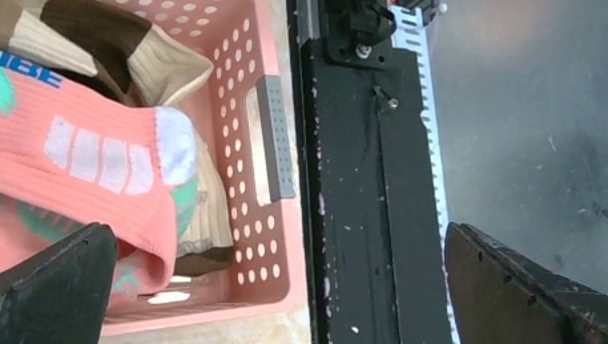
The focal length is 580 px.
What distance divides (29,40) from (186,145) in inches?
4.02

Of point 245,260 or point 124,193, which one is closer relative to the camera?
point 124,193

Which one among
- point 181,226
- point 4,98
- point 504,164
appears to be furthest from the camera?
point 504,164

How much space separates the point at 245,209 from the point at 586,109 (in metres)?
0.455

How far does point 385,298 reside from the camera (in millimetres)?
461

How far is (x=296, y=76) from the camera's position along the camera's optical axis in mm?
488

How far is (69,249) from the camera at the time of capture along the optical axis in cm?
12.1

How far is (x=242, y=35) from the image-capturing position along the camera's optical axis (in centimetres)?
38.5

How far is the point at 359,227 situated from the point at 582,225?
0.893 ft

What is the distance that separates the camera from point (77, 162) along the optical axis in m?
0.278

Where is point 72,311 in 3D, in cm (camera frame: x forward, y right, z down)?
(11.8, -4.9, 2.9)

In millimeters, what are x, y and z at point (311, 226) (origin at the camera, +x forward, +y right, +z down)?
(457, 6, 43)

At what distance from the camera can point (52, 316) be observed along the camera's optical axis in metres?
0.108

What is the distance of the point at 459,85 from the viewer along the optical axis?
56.4cm

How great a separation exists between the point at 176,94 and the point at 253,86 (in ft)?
0.165

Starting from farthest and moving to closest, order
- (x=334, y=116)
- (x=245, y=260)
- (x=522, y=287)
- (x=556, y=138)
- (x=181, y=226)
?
(x=556, y=138)
(x=334, y=116)
(x=245, y=260)
(x=181, y=226)
(x=522, y=287)

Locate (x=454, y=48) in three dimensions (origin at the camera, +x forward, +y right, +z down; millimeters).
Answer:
(576, 148, -123)

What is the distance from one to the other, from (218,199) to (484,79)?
0.329 m

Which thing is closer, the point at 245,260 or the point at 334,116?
the point at 245,260

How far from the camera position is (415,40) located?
55.1cm

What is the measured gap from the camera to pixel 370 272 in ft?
1.513

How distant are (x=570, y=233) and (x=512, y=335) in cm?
52.9
